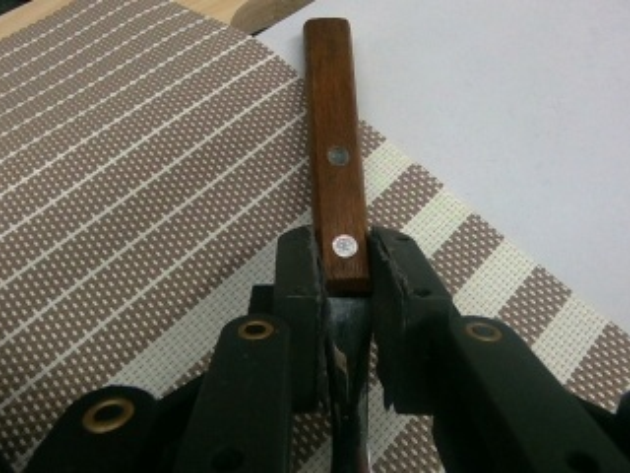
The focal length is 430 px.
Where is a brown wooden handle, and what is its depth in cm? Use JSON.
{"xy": [329, 64], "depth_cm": 11.5}
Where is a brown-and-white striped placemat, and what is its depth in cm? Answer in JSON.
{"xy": [97, 172], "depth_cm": 12.5}
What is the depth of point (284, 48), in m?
0.150
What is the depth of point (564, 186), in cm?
13.3
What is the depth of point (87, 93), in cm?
14.1
